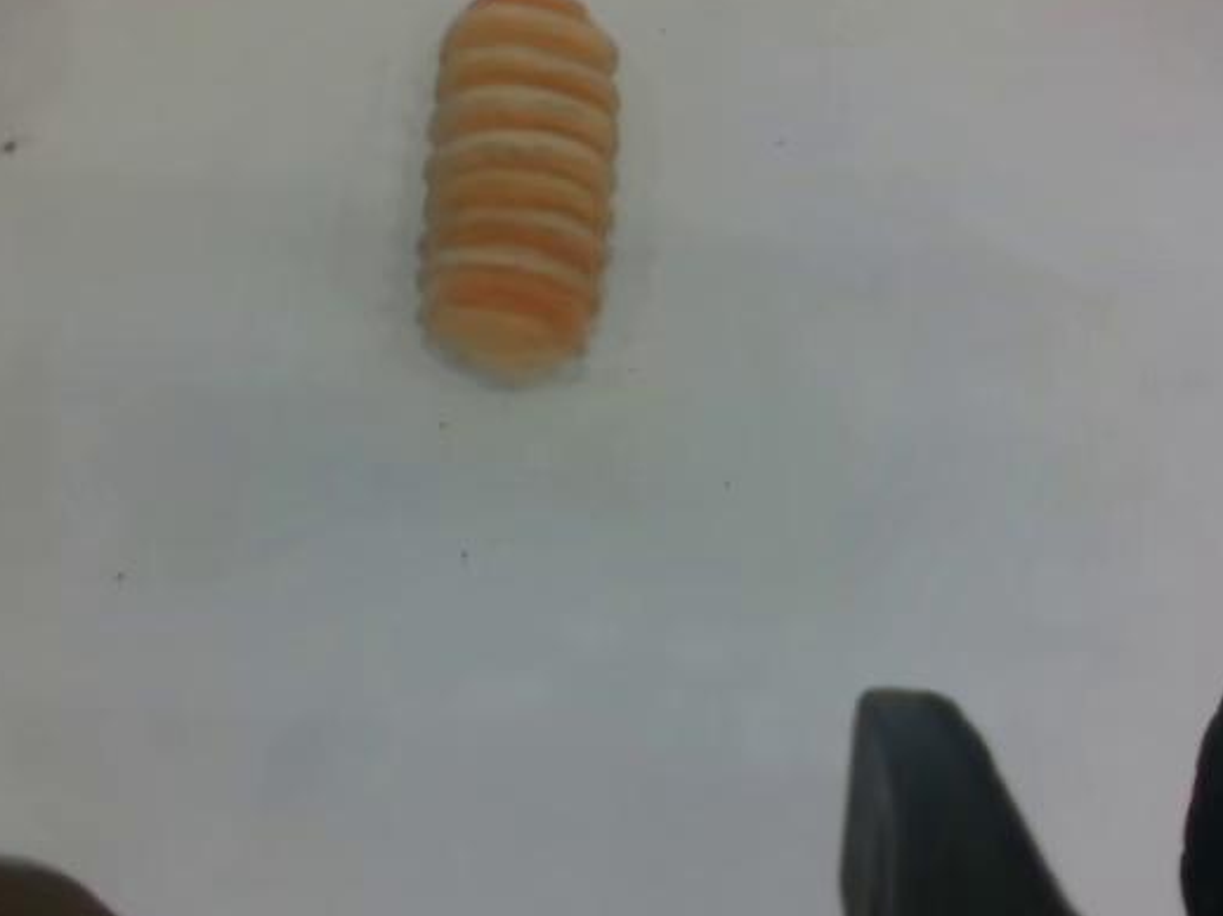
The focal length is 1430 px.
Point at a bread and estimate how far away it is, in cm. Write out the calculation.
Pixel: (527, 100)
Endpoints: (427, 174), (613, 191)
Span in pixels = √((613 - 427)² + (191 - 174)²) = 187 px
Physical span ≈ 6.2 cm
Depth = focal length · physical span / span in pixels = 1430 · 6.2 / 187 = 47.4 cm
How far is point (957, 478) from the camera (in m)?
0.463
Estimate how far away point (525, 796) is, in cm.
41.6
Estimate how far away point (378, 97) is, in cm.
52.3
